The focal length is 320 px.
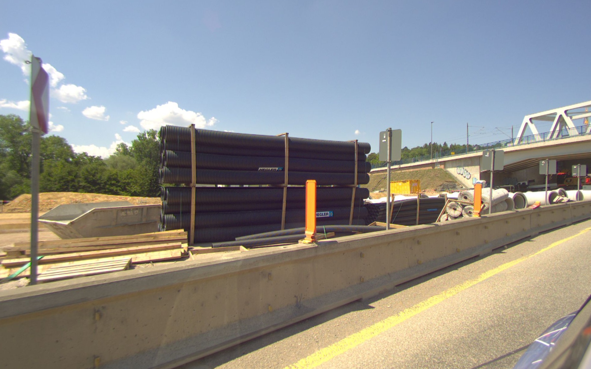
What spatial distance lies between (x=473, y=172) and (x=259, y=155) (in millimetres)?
62518

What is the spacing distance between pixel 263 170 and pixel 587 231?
10.5 meters

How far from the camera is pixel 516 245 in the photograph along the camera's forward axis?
767 centimetres

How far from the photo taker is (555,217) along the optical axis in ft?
35.9

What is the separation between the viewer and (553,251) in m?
7.19

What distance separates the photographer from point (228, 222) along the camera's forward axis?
7841 mm

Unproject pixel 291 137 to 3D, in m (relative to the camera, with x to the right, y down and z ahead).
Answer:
(-0.11, -1.23, 8.58)

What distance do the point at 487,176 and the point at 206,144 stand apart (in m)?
63.8

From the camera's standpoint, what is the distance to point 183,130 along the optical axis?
717 centimetres

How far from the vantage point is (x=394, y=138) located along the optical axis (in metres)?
5.36

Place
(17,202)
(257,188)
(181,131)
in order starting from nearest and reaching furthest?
(181,131), (257,188), (17,202)

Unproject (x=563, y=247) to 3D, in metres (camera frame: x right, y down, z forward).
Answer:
(6.35, 1.44, 7.61)

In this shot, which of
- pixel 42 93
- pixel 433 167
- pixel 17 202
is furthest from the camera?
pixel 433 167

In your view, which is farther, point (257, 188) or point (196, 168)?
point (257, 188)

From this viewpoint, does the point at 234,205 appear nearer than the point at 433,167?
Yes

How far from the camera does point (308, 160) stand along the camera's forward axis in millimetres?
8840

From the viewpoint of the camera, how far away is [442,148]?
234ft

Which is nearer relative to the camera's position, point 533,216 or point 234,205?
point 234,205

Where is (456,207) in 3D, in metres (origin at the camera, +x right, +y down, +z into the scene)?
(5.40, 0.74, 10.69)

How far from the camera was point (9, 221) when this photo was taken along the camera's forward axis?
17.7 metres

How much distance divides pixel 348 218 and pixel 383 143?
15.1 ft

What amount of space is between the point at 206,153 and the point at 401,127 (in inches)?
177

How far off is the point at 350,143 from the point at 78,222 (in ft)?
26.1
